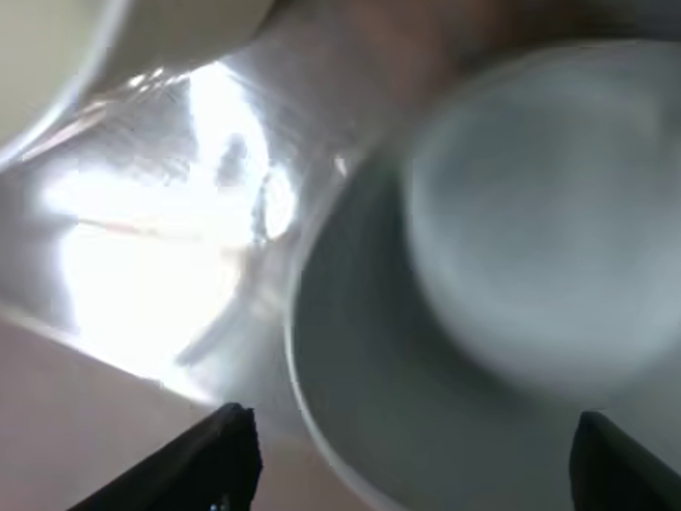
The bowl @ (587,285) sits 16.5 cm from the camera.
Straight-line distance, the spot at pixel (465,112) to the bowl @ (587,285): 6.5 cm.
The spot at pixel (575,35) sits 13.8 cm from the camera.
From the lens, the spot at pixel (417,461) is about 14.8 cm away.
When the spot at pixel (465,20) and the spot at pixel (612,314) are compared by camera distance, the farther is the spot at pixel (612,314).
